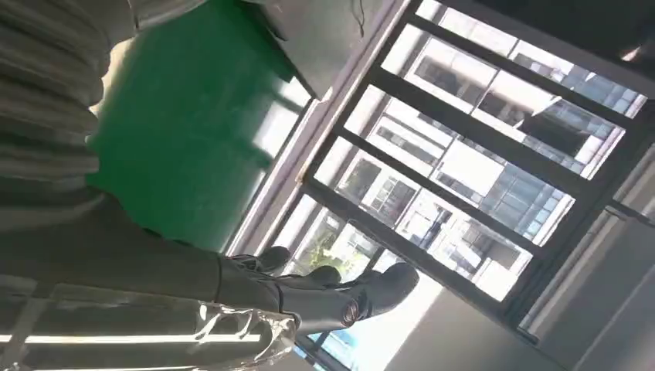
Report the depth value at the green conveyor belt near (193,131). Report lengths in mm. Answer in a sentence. The estimated depth of the green conveyor belt near (193,131) from the camera is 563 mm.
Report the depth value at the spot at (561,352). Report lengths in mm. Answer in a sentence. The estimated depth of the spot at (561,352) from the camera is 2343 mm.
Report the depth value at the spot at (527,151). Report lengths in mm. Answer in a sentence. The estimated depth of the spot at (527,151) from the camera is 2673 mm.
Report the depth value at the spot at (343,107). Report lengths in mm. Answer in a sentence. The estimated depth of the spot at (343,107) from the camera is 3040 mm.
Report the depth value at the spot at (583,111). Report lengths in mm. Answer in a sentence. The estimated depth of the spot at (583,111) from the camera is 2594 mm.
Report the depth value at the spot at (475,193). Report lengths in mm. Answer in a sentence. The estimated depth of the spot at (475,193) from the camera is 2763 mm.
